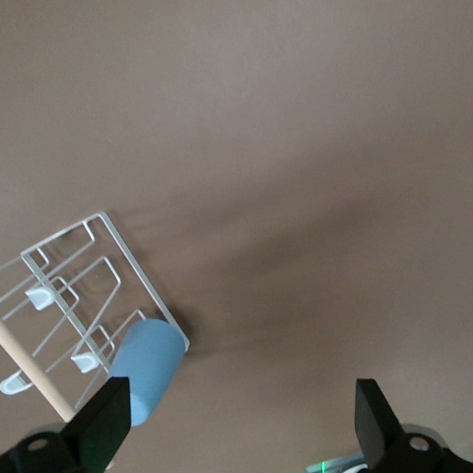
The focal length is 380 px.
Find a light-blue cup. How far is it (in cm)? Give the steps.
Pixel: (148, 370)
Opposite edges: (114, 356), (169, 384)
Apparent span = sqrt((169 - 114)^2 + (384 - 356)^2) = 62 px
Actual span ≈ 6.9 cm
Depth = focal length * actual span / apparent span = 380 * 6.9 / 62 = 42.3 cm
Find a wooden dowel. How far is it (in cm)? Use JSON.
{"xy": [13, 347], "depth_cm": 36.1}
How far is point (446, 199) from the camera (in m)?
0.470
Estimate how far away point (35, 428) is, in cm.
61.8
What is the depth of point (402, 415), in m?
0.586
